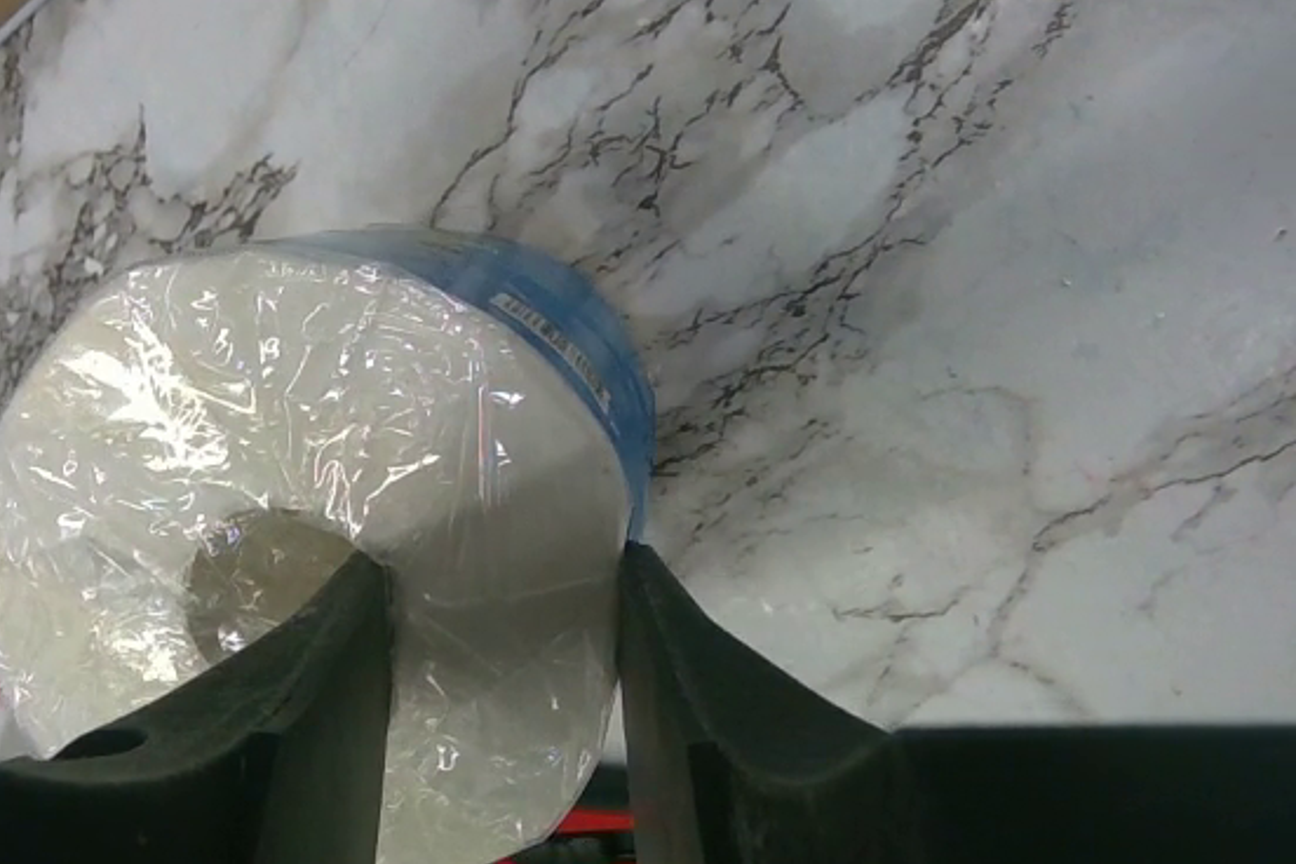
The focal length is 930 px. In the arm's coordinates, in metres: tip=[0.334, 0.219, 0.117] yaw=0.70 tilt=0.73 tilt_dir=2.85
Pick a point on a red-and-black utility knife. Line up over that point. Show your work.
Red-and-black utility knife: at (588, 855)
Where the gripper would land: (513, 570)
Error right in the picture ≈ -0.026 m (measured in the arm's xy plane; from this camera angle, the point appears right of the landing spot)
Error up in the picture ≈ -0.131 m
Picture right, in the arm's axes = (cos(yaw), sin(yaw)) = (cos(0.70), sin(0.70)) = (0.765, 0.644)
Picture up, in the arm's axes = (-sin(yaw), cos(yaw)) = (-0.644, 0.765)
Move = error right * picture right + error up * picture up = -0.026 * (0.765, 0.644) + (-0.131) * (-0.644, 0.765) = (0.064, -0.117) m
New position = tip + move = (0.334, 0.219) + (0.064, -0.117) = (0.398, 0.102) m
Length of the move = sqrt(0.064^2 + (-0.117)^2) = 0.133 m
Lined up before moving (within 0.02 m)? 0.133 >= 0.02, so no
